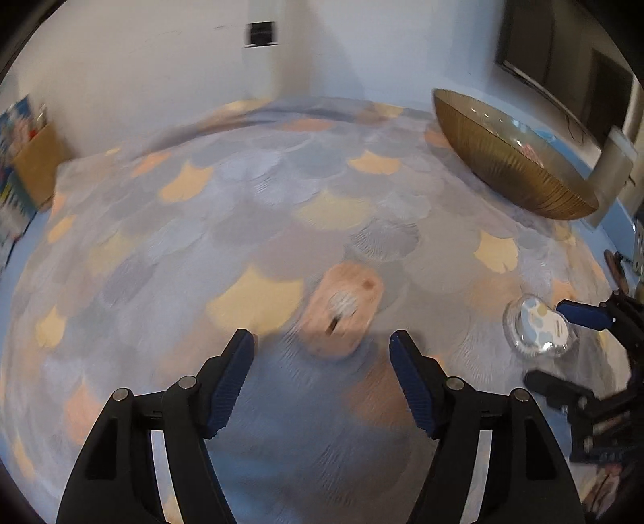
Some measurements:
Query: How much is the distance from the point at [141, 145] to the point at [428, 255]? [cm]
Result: About 33.4 centimetres, straight-line.
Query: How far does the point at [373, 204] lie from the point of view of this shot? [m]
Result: I'd estimate 0.194 metres.
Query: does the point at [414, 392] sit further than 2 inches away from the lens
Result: Yes
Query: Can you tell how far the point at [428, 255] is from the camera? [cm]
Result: Around 16.6 centimetres.
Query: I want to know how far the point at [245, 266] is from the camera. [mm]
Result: 152 millimetres from the camera.
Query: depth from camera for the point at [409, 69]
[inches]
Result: Its depth is about 11.7 inches.
